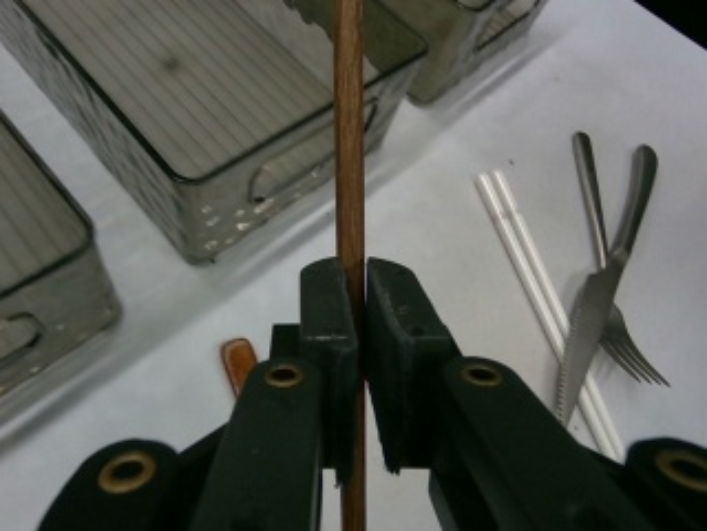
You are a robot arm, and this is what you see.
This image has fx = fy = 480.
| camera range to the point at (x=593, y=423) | 26.5cm |
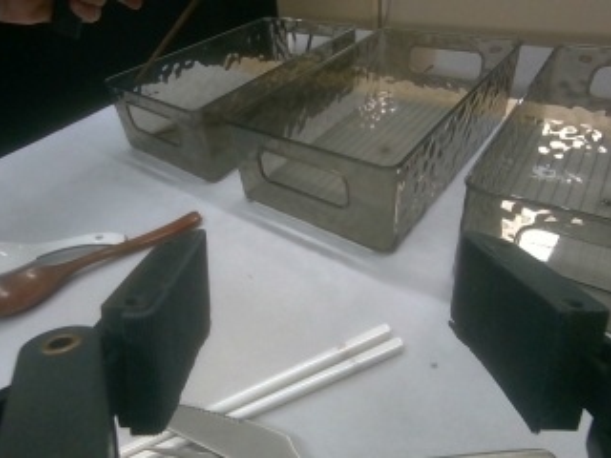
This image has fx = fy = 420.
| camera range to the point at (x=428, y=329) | 25.6cm |
